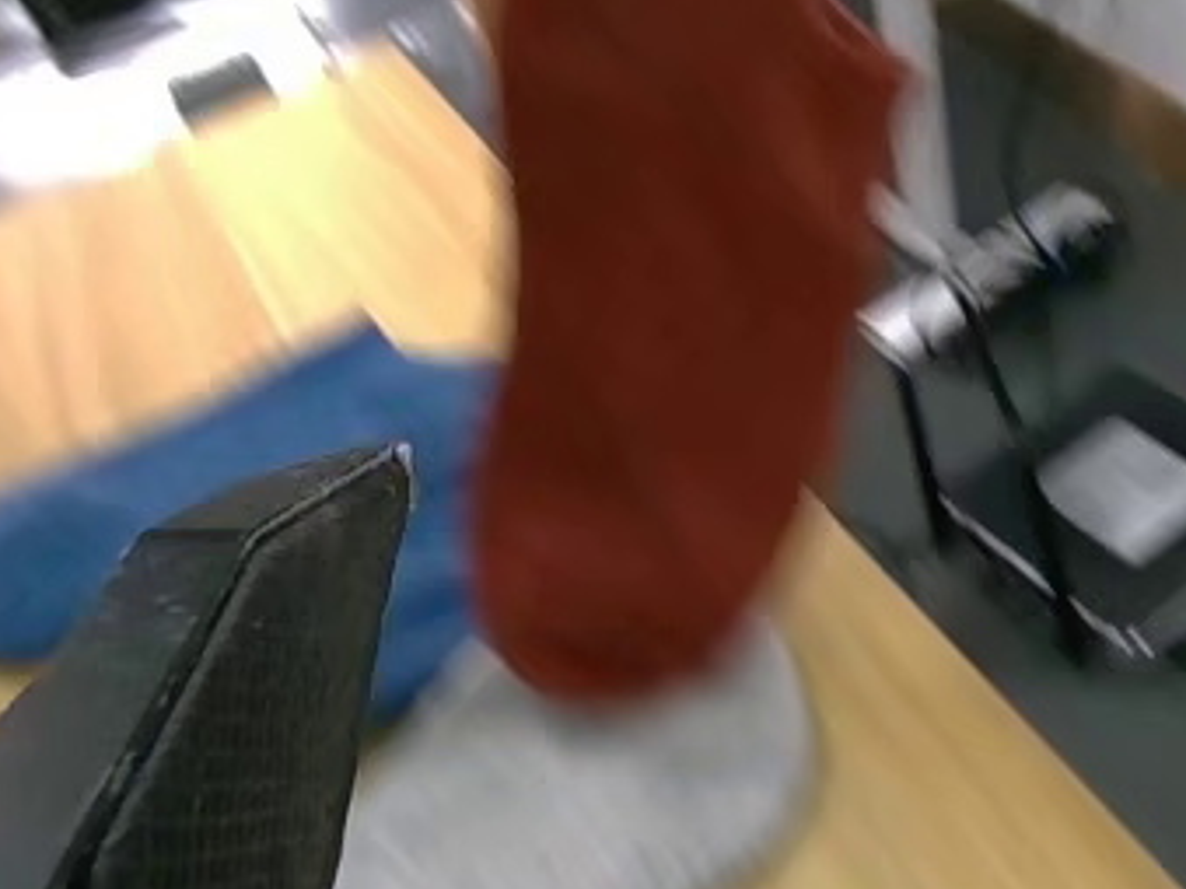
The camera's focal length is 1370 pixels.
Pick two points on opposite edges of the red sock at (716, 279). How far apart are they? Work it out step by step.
True size ≈ 7.3 cm
Endpoints: (520, 272), (870, 286)
Apparent size = sqrt((870 - 520)^2 + (286 - 272)^2) = 350 px
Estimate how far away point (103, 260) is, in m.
0.557
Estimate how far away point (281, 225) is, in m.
0.552
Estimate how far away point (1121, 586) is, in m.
1.095
